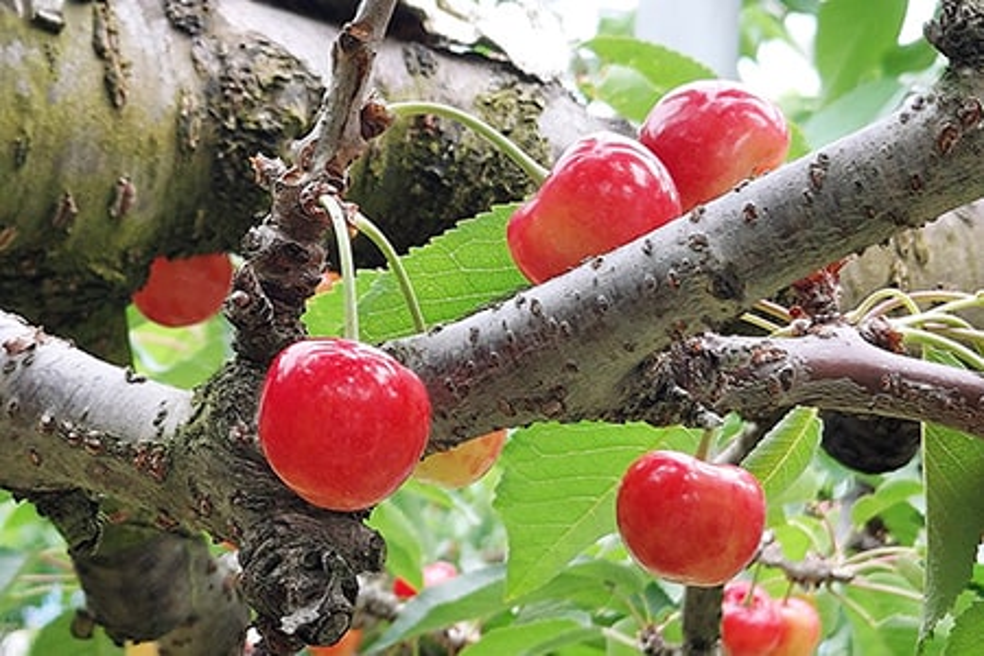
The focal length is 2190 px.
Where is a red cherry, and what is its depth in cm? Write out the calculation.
Pixel: (342, 423)
Endpoints: (274, 359), (405, 479)
Apparent size = sqrt((405 - 274)^2 + (479 - 359)^2) = 178 px
Actual size ≈ 2.2 cm
Distance from the camera = focal length * actual size / apparent size = 2190 * 2.2 / 178 = 27.1 cm
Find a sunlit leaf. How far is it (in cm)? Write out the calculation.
Pixel: (434, 280)
Endpoints: (320, 333), (506, 248)
Apparent size = sqrt((506 - 320)^2 + (333 - 248)^2) = 205 px
Actual size ≈ 3.2 cm
Distance from the camera = focal length * actual size / apparent size = 2190 * 3.2 / 205 = 34.2 cm
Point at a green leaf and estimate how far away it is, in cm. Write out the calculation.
Pixel: (567, 490)
Endpoints: (508, 595), (630, 425)
Apparent size = sqrt((630 - 508)^2 + (595 - 425)^2) = 209 px
Actual size ≈ 3.9 cm
Distance from the camera = focal length * actual size / apparent size = 2190 * 3.9 / 209 = 40.9 cm
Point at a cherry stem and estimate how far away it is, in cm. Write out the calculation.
Pixel: (477, 130)
Endpoints: (392, 103), (547, 171)
Apparent size = sqrt((547 - 392)^2 + (171 - 103)^2) = 169 px
Actual size ≈ 2.5 cm
Distance from the camera = focal length * actual size / apparent size = 2190 * 2.5 / 169 = 32.4 cm
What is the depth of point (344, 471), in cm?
27.4
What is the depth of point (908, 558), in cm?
52.2
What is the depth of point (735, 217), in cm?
28.0
